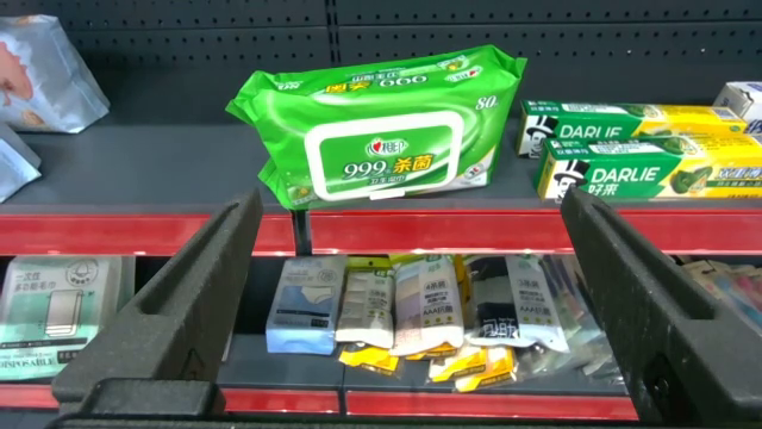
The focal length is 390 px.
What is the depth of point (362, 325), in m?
0.69
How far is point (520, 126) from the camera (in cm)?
38.4
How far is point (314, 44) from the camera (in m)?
0.54
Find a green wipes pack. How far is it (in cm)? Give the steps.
Position in the image: (382, 130)
Endpoints: (265, 142), (506, 114)
Size in pixels = sqrt((506 - 265)^2 + (142 - 114)^2) = 243 px
Real size: about 18.7 cm
Depth = focal length * real size / size in pixels = 390 * 18.7 / 243 = 30.0 cm
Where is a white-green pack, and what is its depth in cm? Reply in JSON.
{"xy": [64, 291], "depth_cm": 68.2}
